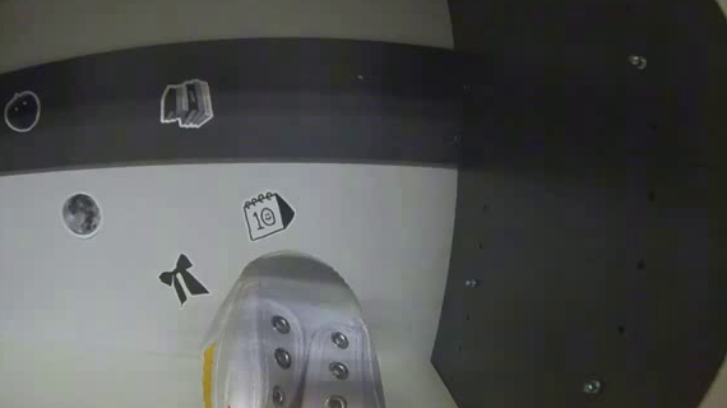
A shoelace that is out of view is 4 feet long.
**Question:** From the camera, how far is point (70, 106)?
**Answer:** Roughly 28.0 centimetres

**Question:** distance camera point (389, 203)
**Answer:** Roughly 34.5 centimetres

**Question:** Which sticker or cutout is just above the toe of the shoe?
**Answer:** The calendar picture with the number 10 on it is just above the toe.

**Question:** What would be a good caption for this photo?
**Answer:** A pale lace-up shoe beside small black-and-white picture cutouts on a light surface with a dark band.

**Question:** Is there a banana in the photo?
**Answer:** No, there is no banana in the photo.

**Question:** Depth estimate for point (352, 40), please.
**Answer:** Roughly 32.1 centimetres

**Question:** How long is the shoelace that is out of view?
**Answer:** The shoelace is 4 feet long.

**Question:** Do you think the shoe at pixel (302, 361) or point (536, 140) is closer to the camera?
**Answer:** The shoe at pixel (302, 361)

